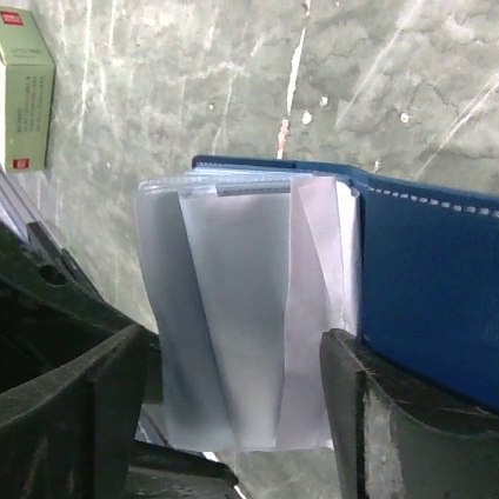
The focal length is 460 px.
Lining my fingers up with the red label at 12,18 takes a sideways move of 0.163 m left.
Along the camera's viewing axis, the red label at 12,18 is 0.315 m out.
